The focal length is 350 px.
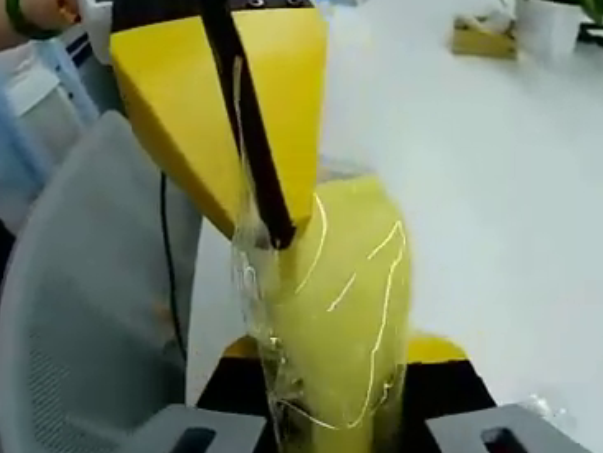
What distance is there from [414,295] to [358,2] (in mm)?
960

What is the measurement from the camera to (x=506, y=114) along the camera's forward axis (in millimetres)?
429

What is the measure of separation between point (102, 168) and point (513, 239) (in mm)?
468

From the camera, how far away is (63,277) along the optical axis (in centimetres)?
29.5

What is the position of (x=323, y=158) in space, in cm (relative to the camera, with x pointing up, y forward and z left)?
(9.0, 46.1, -2.9)

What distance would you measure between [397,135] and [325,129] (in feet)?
0.36

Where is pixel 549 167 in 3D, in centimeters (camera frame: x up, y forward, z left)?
(6.5, 35.1, -30.8)

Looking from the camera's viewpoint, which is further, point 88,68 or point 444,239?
point 88,68

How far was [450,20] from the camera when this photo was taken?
0.69 metres

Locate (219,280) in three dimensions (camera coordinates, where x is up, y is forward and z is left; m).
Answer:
(-0.061, 0.374, 0.090)

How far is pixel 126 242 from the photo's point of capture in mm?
375

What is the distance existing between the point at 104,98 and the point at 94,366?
1.98 meters

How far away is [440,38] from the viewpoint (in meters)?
0.63

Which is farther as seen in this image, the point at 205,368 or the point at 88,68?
the point at 88,68

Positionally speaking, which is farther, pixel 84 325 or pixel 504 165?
pixel 504 165

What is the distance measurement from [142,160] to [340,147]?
10.70 inches

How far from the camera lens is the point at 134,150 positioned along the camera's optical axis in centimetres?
41.9

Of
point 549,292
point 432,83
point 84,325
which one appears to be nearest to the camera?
point 549,292

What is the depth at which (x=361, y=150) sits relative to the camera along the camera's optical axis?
17.77 inches

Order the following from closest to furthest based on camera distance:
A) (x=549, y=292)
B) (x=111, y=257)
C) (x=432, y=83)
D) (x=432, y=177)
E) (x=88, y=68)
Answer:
1. (x=549, y=292)
2. (x=111, y=257)
3. (x=432, y=177)
4. (x=432, y=83)
5. (x=88, y=68)

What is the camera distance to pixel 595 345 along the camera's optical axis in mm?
216

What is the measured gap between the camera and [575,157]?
34.7 centimetres

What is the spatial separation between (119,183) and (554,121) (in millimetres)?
605
